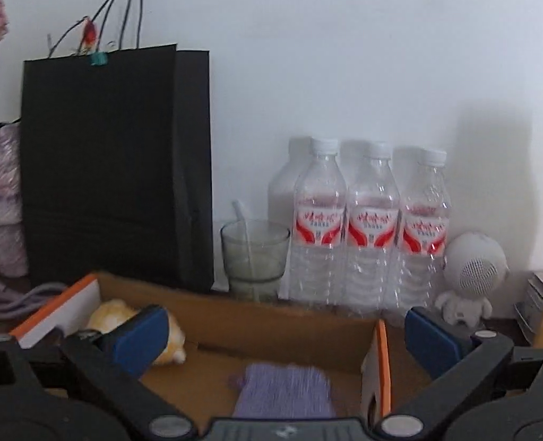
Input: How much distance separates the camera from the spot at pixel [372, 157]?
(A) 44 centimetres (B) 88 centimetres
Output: A
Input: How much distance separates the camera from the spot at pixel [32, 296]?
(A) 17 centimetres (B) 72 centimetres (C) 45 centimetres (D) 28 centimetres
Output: C
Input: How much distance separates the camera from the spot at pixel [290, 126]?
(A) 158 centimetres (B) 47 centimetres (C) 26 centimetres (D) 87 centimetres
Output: B
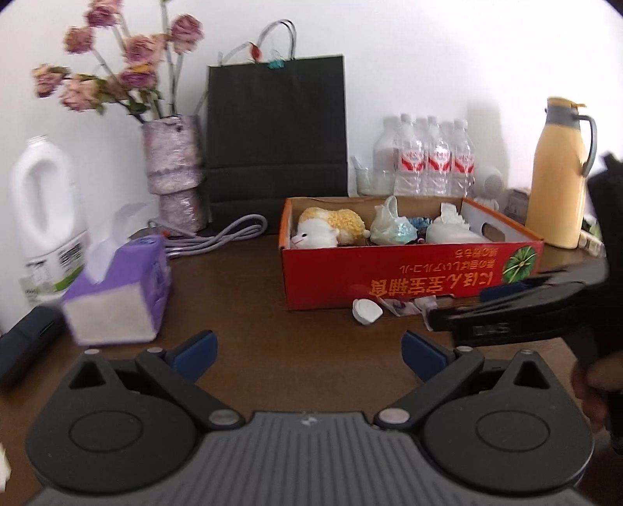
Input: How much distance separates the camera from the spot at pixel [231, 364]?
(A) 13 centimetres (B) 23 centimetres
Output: B
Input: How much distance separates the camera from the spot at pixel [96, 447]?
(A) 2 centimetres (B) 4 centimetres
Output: B
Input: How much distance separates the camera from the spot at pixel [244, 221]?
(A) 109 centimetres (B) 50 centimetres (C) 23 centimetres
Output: B
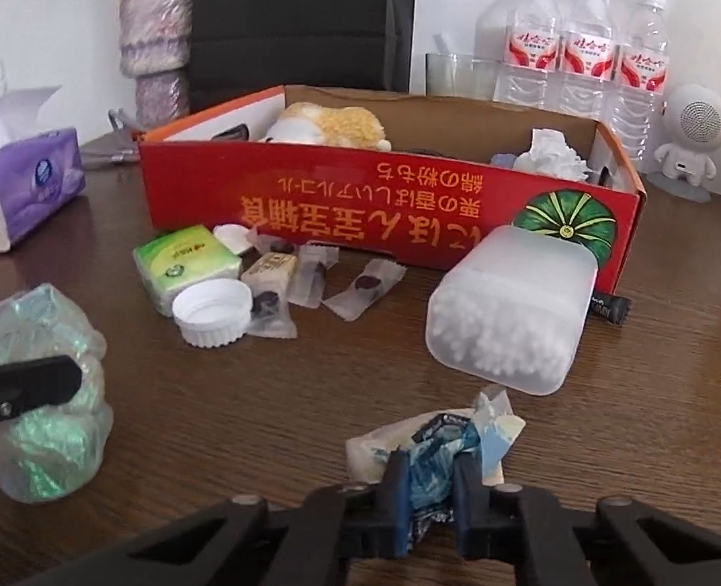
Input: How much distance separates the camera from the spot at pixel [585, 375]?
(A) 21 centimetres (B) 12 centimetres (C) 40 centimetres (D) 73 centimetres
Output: A
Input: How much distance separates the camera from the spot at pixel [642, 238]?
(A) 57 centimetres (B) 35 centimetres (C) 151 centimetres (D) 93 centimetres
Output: B
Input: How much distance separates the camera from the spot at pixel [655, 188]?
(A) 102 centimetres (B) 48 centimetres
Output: B
